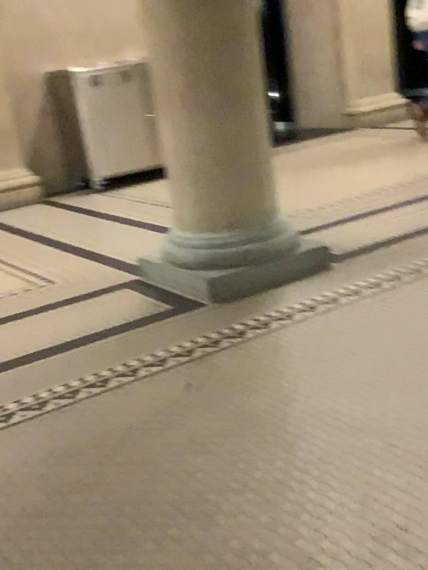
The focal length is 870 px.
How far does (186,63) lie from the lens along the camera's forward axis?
396 centimetres

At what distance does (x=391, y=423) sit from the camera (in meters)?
2.58

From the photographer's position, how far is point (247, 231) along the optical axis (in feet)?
14.0

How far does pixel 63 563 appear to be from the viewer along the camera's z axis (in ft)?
7.03

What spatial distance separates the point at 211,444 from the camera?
104 inches

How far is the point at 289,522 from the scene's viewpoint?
85.5 inches

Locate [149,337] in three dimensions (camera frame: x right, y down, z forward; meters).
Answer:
(-0.27, 0.22, 3.62)

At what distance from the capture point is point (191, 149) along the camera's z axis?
13.4 ft

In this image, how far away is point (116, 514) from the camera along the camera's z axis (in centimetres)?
234

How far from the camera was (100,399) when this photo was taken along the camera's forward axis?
10.2ft

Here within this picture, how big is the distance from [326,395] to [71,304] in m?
1.75

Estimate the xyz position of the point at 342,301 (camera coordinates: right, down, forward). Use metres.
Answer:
(0.55, 0.07, 3.71)

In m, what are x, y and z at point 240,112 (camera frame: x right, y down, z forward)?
(0.12, -0.81, 4.12)
